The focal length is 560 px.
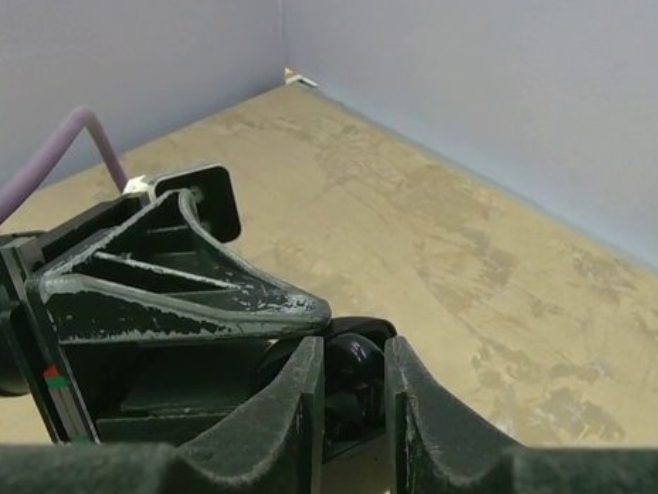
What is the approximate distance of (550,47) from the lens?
21.05 inches

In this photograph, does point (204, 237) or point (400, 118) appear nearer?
point (204, 237)

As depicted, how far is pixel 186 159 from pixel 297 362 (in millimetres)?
589

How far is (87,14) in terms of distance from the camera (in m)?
0.63

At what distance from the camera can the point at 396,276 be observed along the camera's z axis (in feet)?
1.72

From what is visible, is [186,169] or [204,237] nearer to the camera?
[204,237]

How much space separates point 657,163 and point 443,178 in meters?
0.22

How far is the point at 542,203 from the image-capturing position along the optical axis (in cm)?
61.1

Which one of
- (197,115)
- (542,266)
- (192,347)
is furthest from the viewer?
(197,115)

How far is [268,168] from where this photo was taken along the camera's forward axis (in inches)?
25.93

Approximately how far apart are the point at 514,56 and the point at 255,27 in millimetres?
377

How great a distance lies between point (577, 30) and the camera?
507 millimetres

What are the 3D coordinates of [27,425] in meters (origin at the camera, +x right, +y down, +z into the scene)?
(-0.225, 0.133, 0.417)

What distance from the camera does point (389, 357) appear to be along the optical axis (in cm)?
12.6

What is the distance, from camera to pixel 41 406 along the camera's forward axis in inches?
6.85

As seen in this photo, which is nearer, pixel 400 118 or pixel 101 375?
pixel 101 375

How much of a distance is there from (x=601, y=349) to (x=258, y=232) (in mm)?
341

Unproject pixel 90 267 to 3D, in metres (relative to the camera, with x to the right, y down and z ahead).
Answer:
(-0.075, 0.007, 0.178)

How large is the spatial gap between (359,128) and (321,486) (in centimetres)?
62.2

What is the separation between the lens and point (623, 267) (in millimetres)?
527

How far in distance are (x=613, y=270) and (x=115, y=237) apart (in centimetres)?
48.0

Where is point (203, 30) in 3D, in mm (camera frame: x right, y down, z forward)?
(-159, -274, 738)

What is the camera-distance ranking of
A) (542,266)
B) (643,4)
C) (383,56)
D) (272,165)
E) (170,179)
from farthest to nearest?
(383,56), (272,165), (542,266), (643,4), (170,179)
